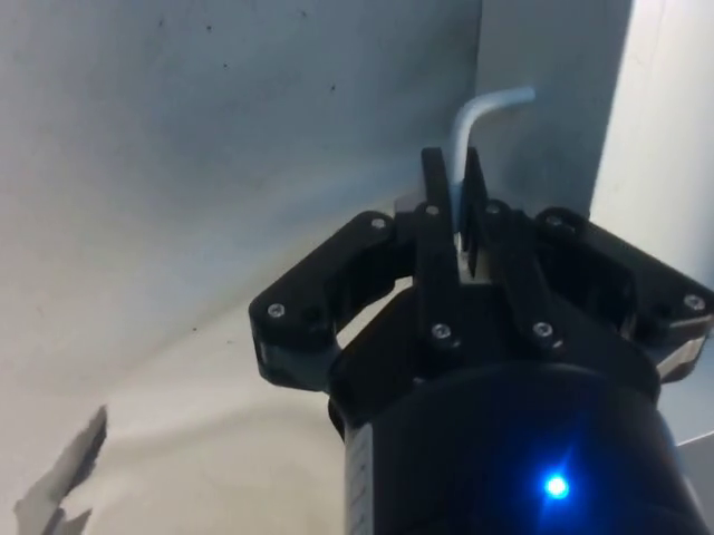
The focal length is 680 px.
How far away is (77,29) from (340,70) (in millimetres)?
176

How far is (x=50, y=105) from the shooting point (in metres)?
0.409

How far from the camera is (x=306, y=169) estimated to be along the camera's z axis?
515 millimetres

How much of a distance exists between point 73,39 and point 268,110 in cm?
13.1

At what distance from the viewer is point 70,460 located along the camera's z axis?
544mm

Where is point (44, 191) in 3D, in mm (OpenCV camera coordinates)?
(-199, -56, 432)

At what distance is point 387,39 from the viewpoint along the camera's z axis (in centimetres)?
49.3

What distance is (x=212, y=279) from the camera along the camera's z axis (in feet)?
1.716

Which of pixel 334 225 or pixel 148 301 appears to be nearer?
pixel 148 301

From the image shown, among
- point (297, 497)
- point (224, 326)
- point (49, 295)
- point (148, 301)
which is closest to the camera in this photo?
point (49, 295)

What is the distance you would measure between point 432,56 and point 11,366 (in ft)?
1.245

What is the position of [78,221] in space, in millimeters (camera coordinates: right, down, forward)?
(-186, -39, 452)

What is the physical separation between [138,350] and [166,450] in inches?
4.45

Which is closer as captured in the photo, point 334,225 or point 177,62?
point 177,62

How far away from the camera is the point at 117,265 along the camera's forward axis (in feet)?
1.578

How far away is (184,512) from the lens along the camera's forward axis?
2.090ft

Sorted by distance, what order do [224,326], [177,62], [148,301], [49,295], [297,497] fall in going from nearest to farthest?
1. [177,62]
2. [49,295]
3. [148,301]
4. [224,326]
5. [297,497]

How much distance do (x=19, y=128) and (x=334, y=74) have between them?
0.684 ft

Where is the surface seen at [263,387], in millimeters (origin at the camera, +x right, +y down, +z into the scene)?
(-85, 96, 605)

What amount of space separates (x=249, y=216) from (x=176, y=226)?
0.178 ft

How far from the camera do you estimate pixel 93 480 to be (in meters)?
0.562

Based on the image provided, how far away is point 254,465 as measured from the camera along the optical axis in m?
0.653

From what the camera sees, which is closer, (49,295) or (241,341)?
(49,295)
